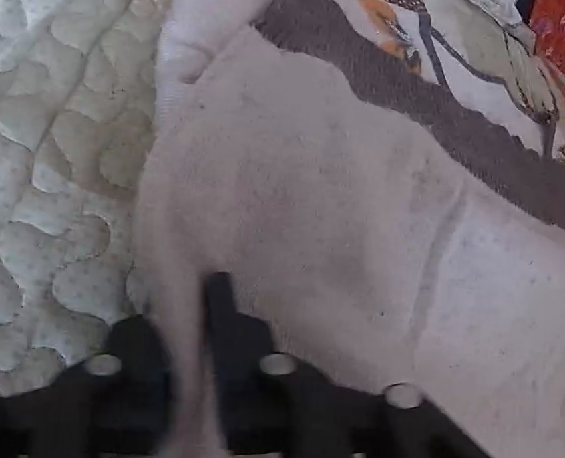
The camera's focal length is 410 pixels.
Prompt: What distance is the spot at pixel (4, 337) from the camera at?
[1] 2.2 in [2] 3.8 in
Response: [2]

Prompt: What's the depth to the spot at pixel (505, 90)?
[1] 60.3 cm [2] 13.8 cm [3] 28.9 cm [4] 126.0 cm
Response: [3]

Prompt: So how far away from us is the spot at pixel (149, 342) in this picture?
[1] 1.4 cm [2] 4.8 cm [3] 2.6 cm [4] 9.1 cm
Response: [4]

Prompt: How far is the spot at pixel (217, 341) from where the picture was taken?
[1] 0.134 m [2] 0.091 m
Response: [2]

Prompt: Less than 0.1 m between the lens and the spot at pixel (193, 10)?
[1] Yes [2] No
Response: [2]

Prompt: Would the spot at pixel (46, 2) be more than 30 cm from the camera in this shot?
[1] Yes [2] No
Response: [2]

